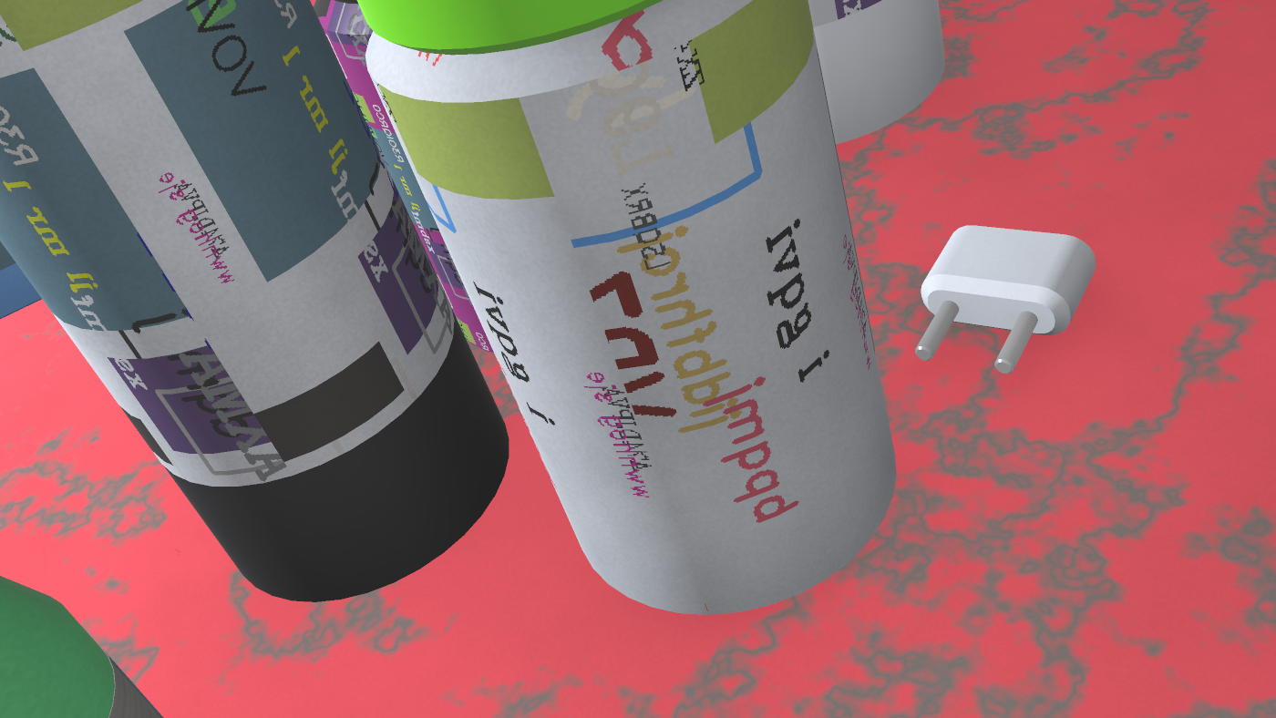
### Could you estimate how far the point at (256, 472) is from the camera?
10.2in

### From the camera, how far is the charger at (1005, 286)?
11.2in

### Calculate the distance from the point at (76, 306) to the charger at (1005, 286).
7.9in

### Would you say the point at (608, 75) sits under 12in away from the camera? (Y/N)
Y

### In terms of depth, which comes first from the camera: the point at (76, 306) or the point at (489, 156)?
the point at (489, 156)

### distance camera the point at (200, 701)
10.7in

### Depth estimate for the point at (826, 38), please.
14.1in

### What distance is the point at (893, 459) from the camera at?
10.1in

